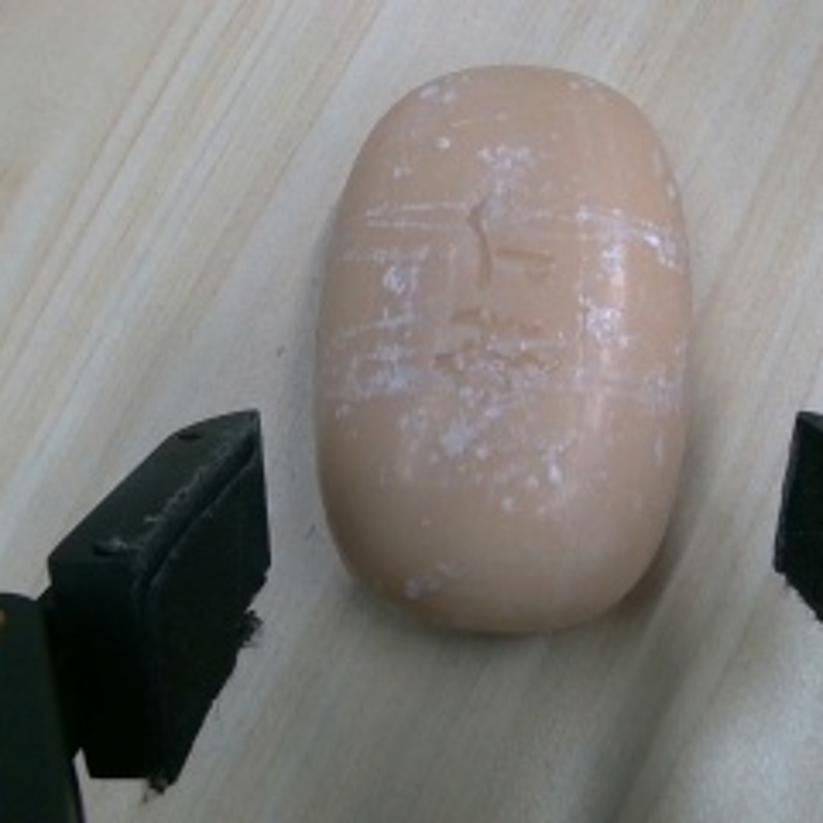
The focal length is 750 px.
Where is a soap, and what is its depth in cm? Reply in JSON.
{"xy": [502, 392], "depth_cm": 10.5}
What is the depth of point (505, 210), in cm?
11.1
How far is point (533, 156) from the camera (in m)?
0.113
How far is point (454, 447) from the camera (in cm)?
10.5
